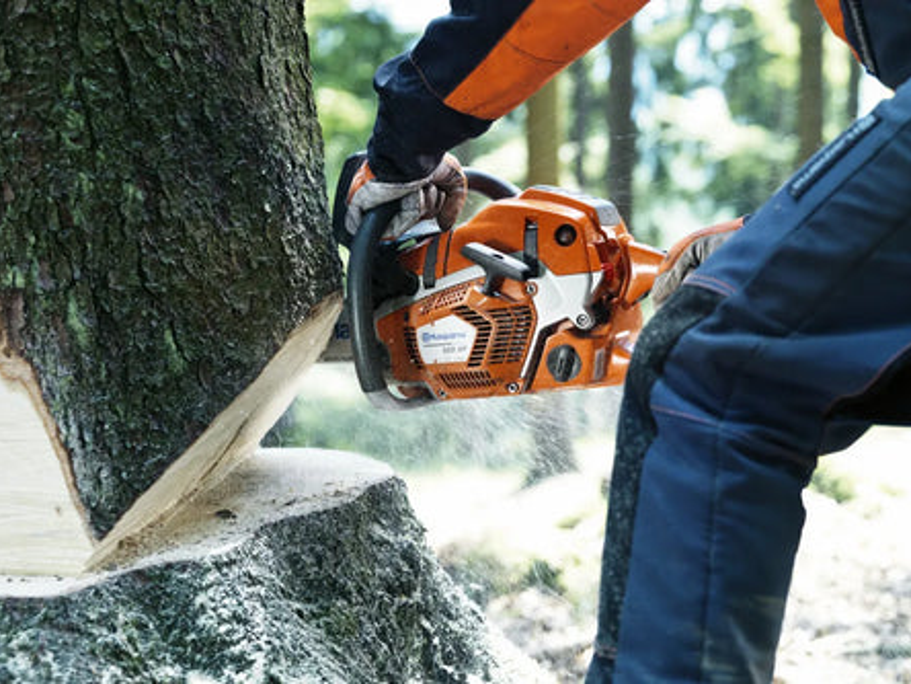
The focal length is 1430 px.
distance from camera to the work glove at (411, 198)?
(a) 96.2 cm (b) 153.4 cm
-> b
